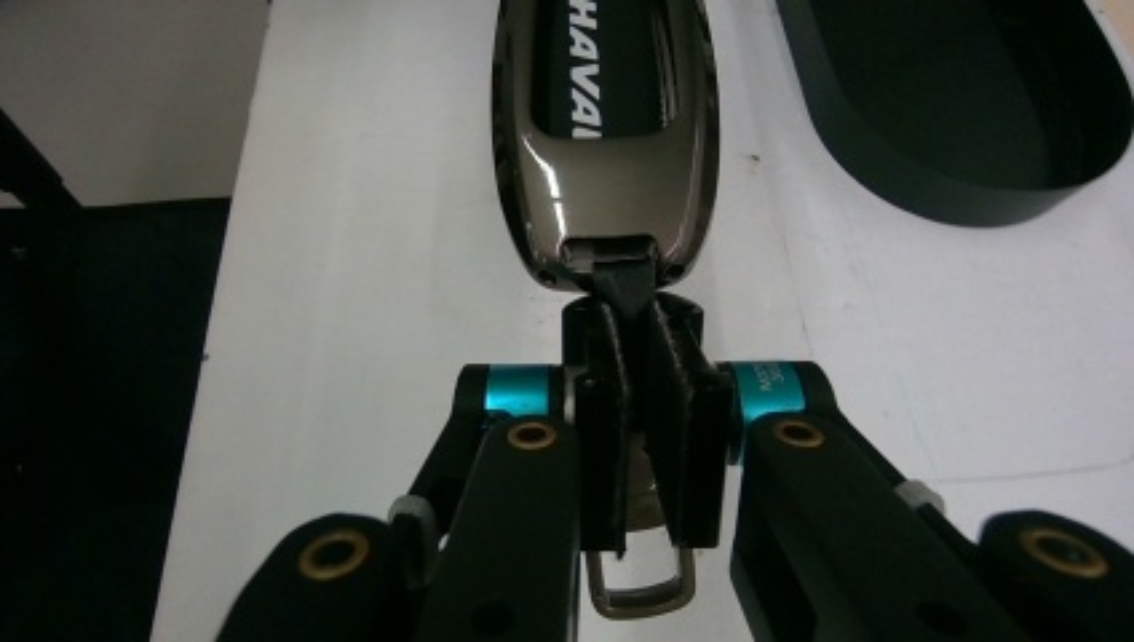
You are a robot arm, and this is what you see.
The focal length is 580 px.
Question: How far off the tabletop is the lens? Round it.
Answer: 24 cm

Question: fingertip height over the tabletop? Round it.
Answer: 13 cm

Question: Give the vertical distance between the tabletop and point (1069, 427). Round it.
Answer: 0 cm

